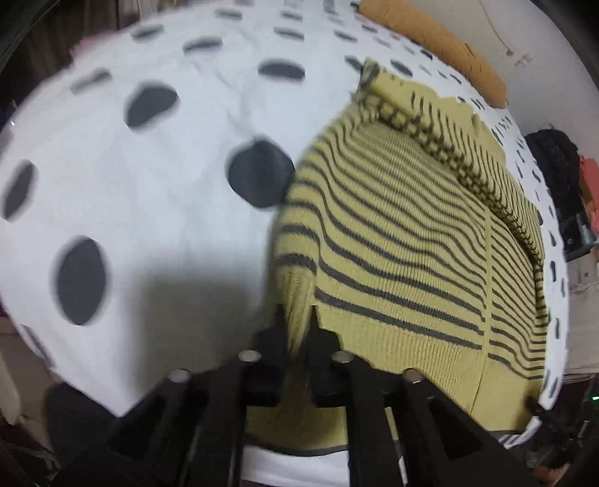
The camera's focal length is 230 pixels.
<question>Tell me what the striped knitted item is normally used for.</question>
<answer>Wearing as clothing</answer>
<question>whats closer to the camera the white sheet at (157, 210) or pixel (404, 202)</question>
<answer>The white sheet at (157, 210).</answer>
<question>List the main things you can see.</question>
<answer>Striped garment, spotted cloth, tan roll, black gripper</answer>
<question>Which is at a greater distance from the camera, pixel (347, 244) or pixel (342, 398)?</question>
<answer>Pixel (347, 244).</answer>
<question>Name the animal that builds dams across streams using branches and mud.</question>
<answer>The beaver builds dams across streams.</answer>
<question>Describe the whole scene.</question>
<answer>A yellowish knitted garment with dark stripes lies on a white cloth covered in dark spots. A black gripper reaches in from the bottom edge, and a tan cylindrical object rests near the top. Some dark and red items are visible off to the right.</answer>
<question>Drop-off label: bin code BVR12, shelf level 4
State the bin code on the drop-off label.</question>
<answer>The bin code is BVR12.</answer>
